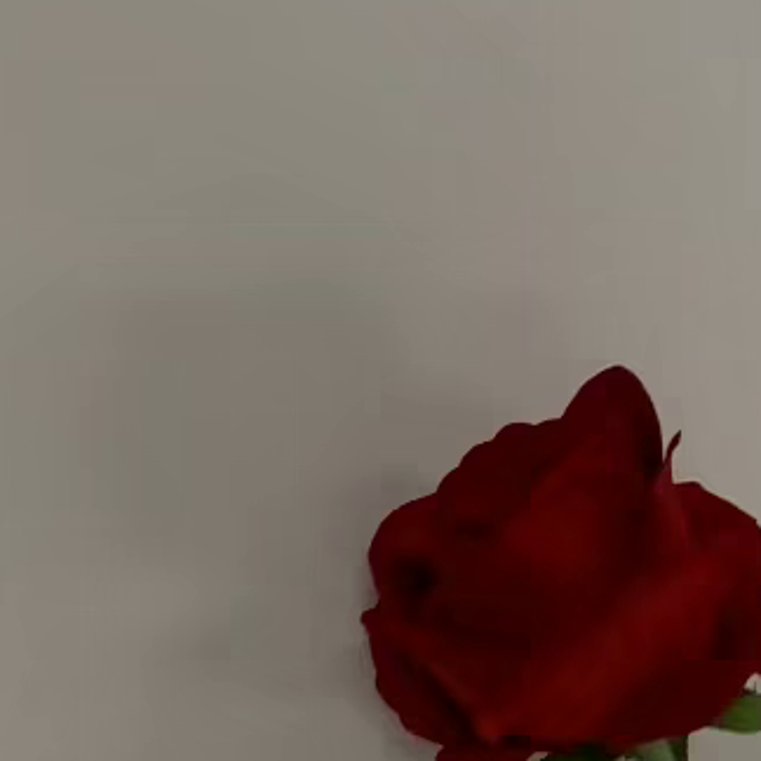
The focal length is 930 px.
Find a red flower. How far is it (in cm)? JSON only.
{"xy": [571, 581], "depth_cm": 15.8}
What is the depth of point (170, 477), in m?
0.210
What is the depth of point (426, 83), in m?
0.241
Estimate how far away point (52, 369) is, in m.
0.202
